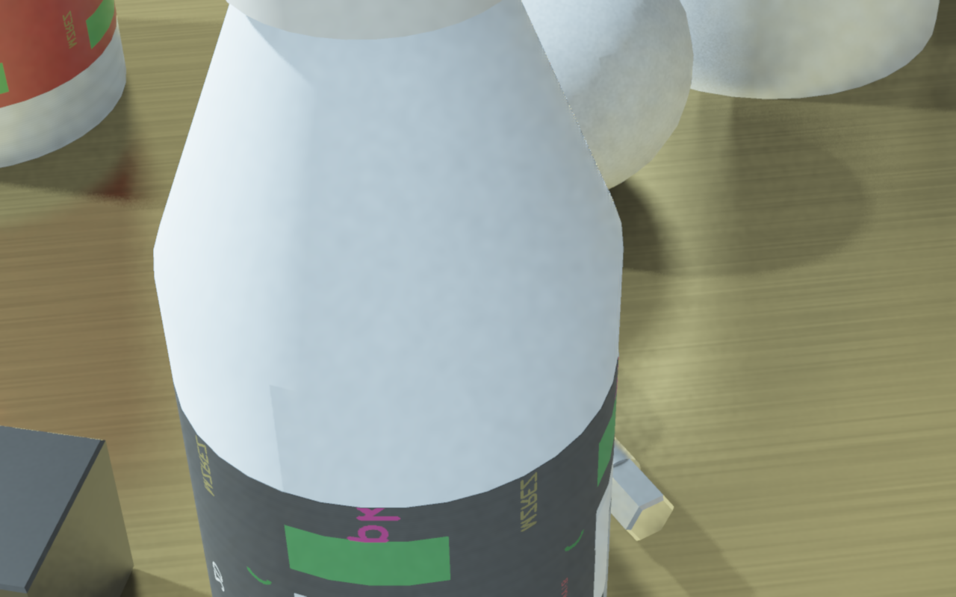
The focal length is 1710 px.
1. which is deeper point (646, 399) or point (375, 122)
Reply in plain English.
Between point (646, 399) and point (375, 122), the more distant from the lens is point (646, 399).
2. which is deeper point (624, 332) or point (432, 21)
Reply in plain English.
Between point (624, 332) and point (432, 21), the more distant from the lens is point (624, 332).
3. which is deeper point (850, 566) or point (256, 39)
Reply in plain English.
Between point (850, 566) and point (256, 39), the more distant from the lens is point (850, 566).
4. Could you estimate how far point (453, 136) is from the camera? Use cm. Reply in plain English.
Measured from the camera, point (453, 136) is 15.6cm away.
